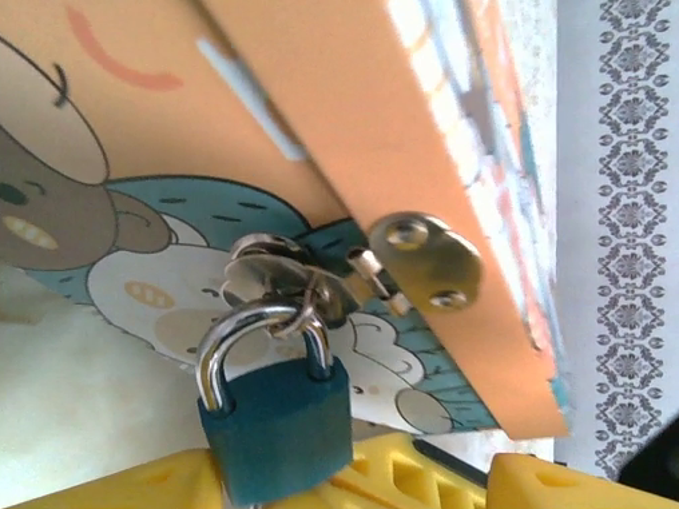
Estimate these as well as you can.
Input: Could the gripper sweep through the whole right half of the photo and hit the part of the orange cartoon box @ x=138, y=115?
Output: no
Input: If an object sitting exactly at the photo's centre swapped places with the orange cartoon box @ x=138, y=115, which way would the orange cartoon box @ x=138, y=115 move, left or right?
Output: right
